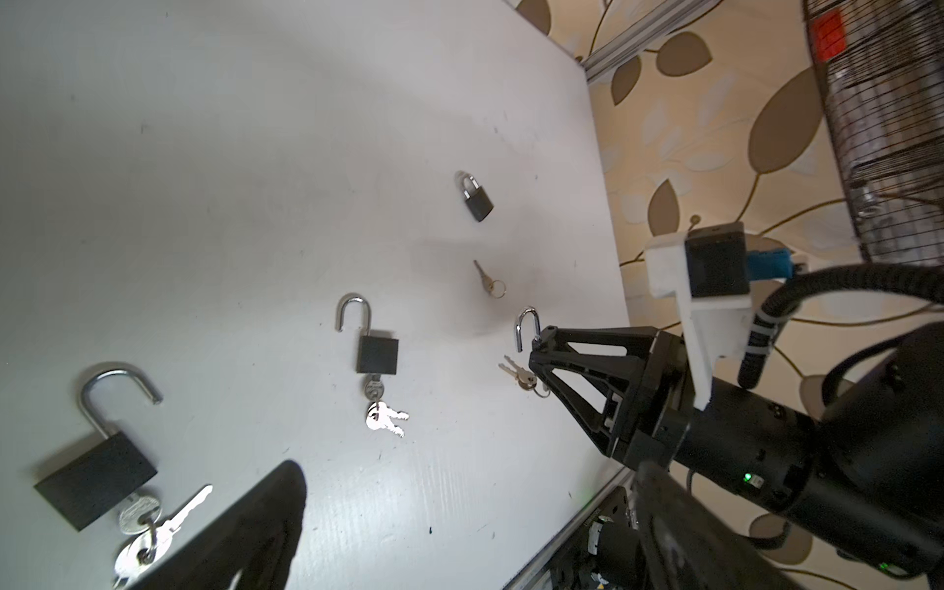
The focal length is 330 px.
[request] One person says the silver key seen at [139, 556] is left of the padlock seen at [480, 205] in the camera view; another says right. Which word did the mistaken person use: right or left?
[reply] Right
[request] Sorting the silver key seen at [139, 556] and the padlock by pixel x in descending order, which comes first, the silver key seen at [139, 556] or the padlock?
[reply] The padlock
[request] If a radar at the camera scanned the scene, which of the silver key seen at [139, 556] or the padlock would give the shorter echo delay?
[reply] The silver key
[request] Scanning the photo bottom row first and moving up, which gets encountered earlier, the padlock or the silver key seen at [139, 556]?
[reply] The silver key
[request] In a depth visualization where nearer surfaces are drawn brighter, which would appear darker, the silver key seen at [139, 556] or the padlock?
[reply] The padlock
